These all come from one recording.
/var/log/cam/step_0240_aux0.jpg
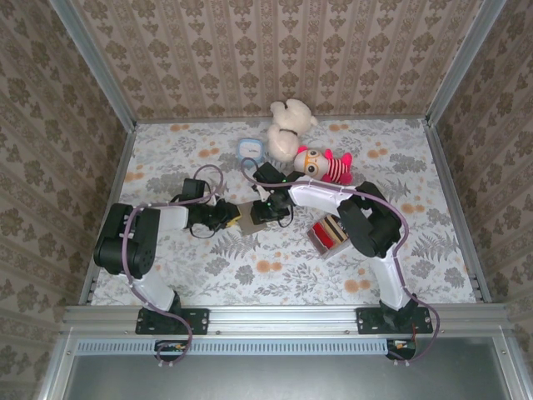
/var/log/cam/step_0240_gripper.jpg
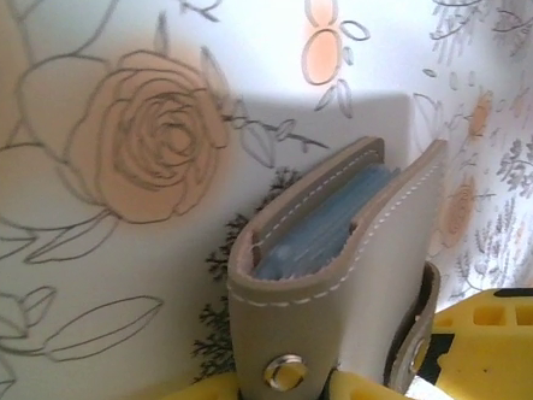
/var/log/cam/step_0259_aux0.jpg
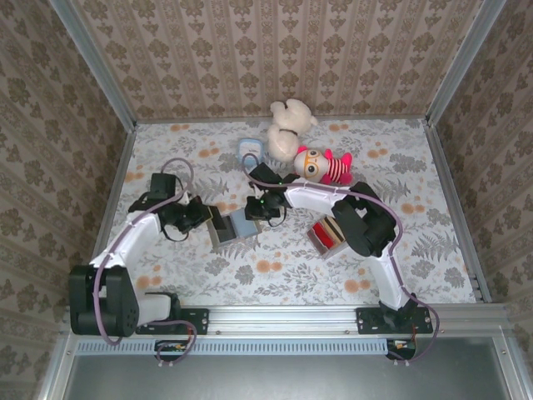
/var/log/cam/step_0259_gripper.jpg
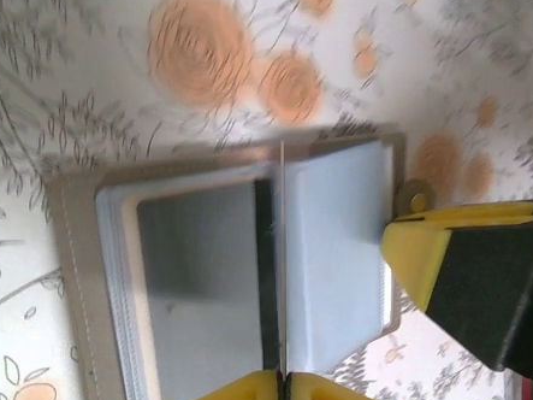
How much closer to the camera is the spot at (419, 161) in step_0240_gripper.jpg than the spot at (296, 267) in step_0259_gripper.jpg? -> 3.2 inches
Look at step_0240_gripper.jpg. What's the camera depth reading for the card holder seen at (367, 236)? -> Roughly 3.0 inches
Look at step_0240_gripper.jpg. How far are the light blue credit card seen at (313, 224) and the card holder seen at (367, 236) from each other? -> Roughly 0.6 inches
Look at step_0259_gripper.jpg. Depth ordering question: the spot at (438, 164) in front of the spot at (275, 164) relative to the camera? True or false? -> False
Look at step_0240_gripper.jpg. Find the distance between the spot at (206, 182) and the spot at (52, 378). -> Roughly 1.6 inches
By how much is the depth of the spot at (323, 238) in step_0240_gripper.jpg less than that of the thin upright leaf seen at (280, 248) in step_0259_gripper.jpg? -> 3.9 inches
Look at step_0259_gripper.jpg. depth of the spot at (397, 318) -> Roughly 9.8 inches
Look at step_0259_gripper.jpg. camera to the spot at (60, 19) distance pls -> Roughly 5.5 inches
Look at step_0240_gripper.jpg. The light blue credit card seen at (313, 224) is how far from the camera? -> Roughly 3.6 inches
